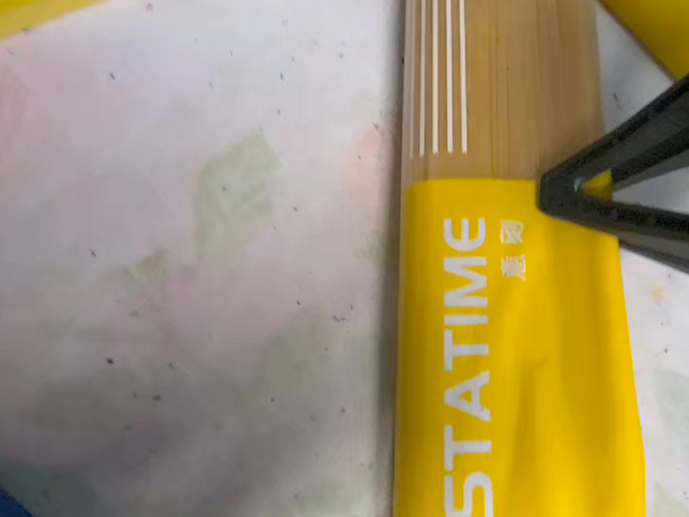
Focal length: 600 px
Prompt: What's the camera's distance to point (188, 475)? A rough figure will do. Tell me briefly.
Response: 8 in from the camera.

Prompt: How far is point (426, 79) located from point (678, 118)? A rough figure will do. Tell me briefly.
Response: Roughly 4 in in a straight line.

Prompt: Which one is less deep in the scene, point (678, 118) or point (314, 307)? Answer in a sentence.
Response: Point (678, 118) is in front.

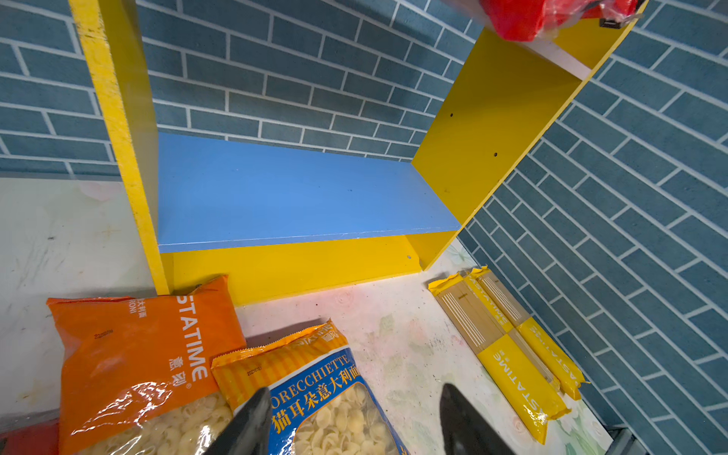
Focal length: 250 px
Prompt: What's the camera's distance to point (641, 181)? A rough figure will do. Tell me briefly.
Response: 19 in from the camera.

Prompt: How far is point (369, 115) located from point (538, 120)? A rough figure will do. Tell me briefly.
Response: Roughly 14 in in a straight line.

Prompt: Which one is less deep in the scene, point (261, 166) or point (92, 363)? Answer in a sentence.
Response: Point (92, 363) is in front.

